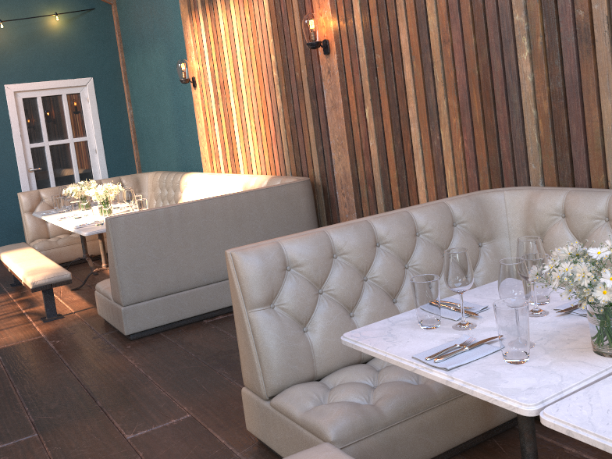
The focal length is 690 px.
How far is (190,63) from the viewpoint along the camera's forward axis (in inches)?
295

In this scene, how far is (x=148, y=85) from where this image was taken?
29.5 feet

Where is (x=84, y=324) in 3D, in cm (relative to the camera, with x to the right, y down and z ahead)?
(-168, 71, 538)

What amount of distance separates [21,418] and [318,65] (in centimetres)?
313

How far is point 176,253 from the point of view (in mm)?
4884

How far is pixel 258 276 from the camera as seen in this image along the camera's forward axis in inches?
113

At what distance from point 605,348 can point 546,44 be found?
2.06m

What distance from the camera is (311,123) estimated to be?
18.1 ft

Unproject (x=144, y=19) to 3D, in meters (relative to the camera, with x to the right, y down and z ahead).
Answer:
(-2.05, -2.68, 8.65)

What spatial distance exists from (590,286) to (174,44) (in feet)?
22.9

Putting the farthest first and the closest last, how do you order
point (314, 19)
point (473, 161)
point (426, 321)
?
point (314, 19) > point (473, 161) > point (426, 321)

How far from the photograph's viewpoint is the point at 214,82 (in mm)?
7005

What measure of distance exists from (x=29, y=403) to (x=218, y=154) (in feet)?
12.5

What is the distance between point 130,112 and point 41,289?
492cm

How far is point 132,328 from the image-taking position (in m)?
4.77

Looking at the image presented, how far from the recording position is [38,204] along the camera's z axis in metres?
8.15

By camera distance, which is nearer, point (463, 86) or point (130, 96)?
point (463, 86)

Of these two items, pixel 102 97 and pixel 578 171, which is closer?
pixel 578 171

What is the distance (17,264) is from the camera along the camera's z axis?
6083 mm

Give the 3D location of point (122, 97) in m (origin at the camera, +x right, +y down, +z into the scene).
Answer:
(-2.62, -1.88, 9.79)

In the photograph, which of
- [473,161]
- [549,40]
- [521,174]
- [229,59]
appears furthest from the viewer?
[229,59]

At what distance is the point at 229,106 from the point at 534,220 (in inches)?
160

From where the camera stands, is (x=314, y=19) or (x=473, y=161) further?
(x=314, y=19)
